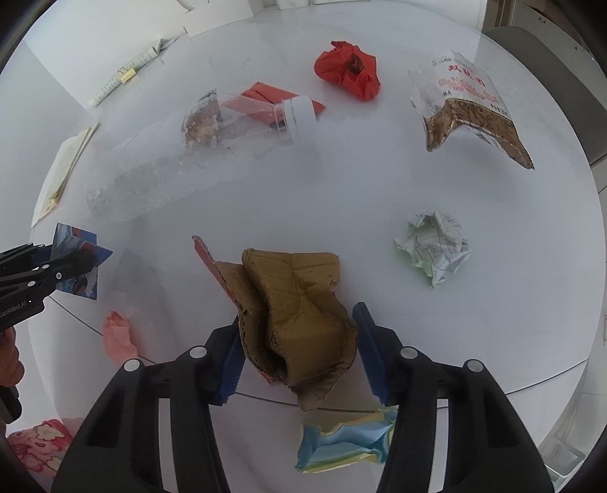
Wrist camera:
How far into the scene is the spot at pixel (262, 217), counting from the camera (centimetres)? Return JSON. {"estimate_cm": 16}
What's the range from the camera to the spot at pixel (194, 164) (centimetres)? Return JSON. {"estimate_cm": 19}
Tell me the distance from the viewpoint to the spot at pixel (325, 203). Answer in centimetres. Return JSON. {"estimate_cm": 15}
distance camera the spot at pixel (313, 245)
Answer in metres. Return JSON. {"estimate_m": 0.15}
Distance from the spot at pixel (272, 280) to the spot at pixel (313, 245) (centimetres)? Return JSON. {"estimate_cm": 6}
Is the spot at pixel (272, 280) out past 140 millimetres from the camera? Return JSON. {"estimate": false}
